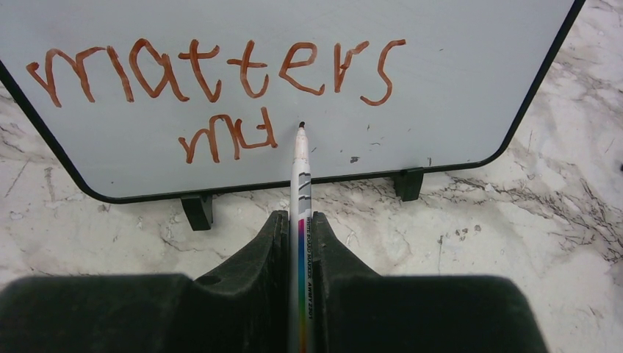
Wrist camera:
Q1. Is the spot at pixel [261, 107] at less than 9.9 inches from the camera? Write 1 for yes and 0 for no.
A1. 1

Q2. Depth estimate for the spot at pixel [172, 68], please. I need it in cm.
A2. 16.1 centimetres.

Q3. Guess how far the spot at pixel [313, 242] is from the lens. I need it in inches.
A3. 4.1 inches.

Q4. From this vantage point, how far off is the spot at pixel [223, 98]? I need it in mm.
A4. 178 millimetres.

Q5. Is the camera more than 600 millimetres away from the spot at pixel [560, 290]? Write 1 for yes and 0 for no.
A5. 0

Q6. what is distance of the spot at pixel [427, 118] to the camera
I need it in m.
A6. 0.208 metres.

